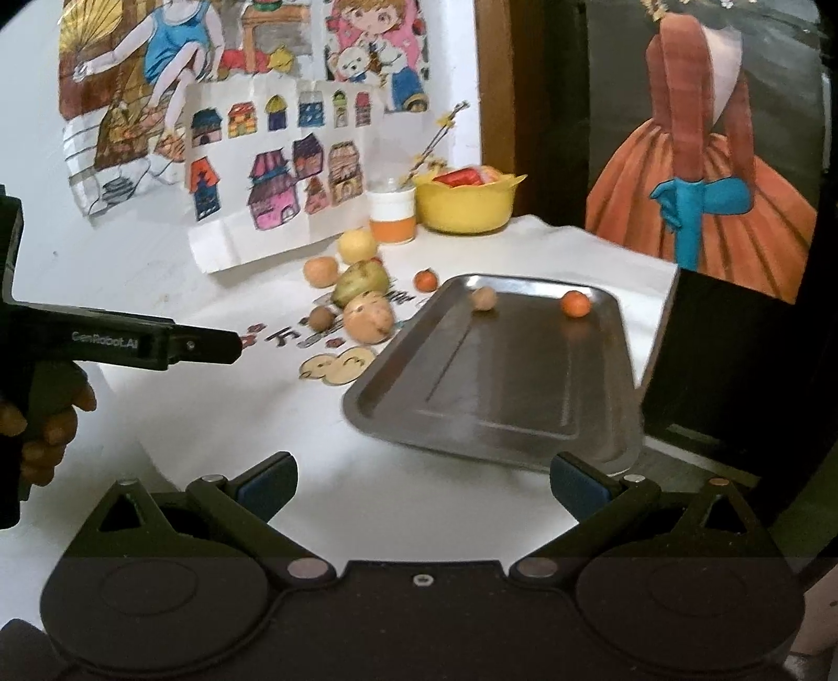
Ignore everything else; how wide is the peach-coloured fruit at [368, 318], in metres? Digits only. 0.048
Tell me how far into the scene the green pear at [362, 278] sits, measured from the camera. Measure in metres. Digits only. 0.412
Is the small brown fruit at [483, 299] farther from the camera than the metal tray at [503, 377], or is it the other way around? small brown fruit
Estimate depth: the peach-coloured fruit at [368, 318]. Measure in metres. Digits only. 0.353
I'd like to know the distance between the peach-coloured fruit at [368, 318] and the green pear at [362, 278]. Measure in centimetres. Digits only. 7.9
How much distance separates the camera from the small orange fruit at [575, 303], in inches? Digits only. 15.4
